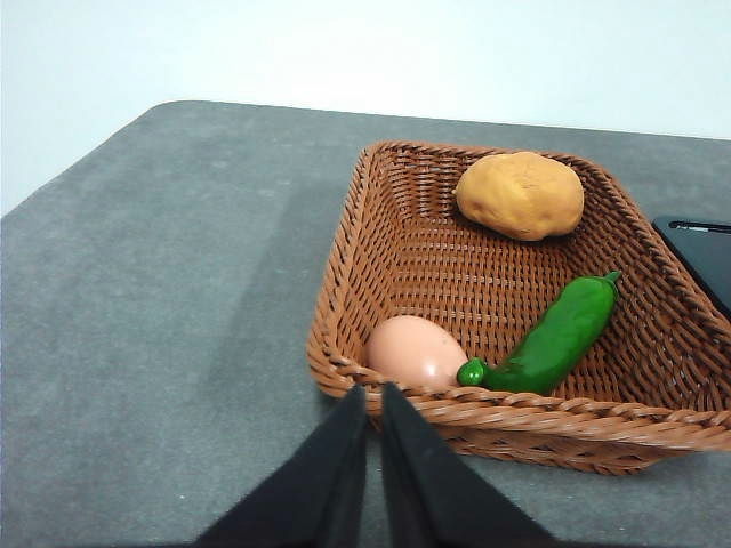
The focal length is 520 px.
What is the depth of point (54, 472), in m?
0.229
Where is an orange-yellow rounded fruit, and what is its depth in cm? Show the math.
Position in the image: (523, 194)
Edge pixels: (463, 174), (580, 215)
Size in the image = sqrt((580 - 463)^2 + (215 - 174)^2) = 124 px
Real size ≈ 9.0 cm
Depth = focal length * real size / size in the image = 520 * 9.0 / 124 = 37.7 cm
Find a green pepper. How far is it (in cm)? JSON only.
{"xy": [546, 354], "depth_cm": 26.3}
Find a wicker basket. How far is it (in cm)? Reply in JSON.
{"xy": [674, 370], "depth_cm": 25.6}
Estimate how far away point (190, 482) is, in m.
0.230
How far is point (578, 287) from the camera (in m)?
0.301
